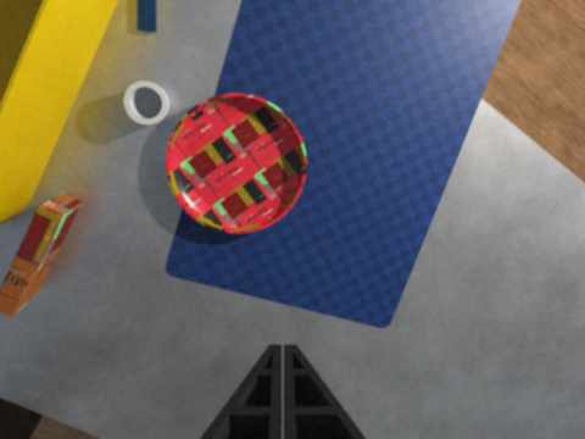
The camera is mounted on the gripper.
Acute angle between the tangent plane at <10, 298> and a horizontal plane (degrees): 0 degrees
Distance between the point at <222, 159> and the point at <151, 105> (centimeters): 8.0 centimeters
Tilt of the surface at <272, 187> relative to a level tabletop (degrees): 0 degrees
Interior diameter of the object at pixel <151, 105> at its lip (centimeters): 2.7 centimeters
